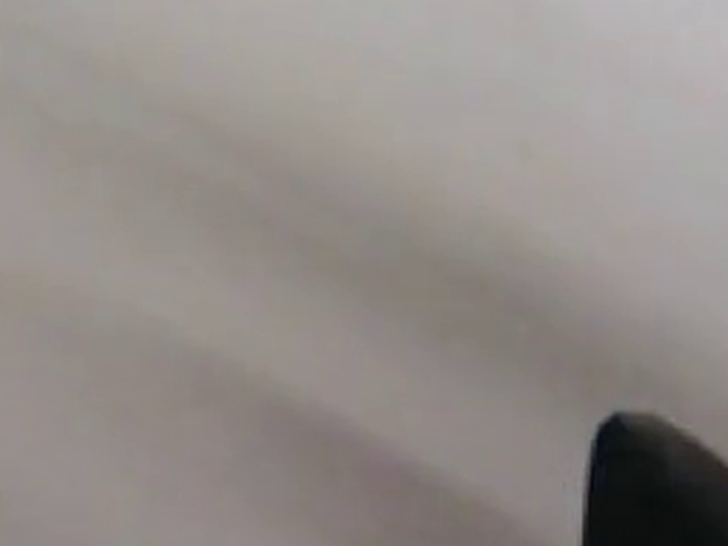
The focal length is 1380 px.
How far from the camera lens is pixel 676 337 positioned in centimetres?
21.7

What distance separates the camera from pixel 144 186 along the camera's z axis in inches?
8.59

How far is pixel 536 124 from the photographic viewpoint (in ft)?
0.697

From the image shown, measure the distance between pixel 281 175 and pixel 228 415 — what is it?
0.041 m

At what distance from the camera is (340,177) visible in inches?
8.48

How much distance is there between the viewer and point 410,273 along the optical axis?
0.714 ft

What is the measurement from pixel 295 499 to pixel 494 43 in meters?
0.080

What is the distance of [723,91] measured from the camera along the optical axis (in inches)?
8.24

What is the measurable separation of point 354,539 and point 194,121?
0.237 feet

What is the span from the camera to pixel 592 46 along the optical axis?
8.24 inches

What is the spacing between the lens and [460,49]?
0.692 feet

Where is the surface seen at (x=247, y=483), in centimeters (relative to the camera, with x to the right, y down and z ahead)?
(-1.9, 3.4, 22.6)

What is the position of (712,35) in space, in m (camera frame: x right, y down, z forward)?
(0.051, -0.035, 0.208)

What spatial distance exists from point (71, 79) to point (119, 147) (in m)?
0.013

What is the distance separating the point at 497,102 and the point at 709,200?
0.035 m

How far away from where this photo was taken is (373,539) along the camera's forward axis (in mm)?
227

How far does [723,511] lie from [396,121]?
122 mm

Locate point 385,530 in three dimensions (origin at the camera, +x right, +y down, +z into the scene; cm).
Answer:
(0.3, 4.1, 22.6)
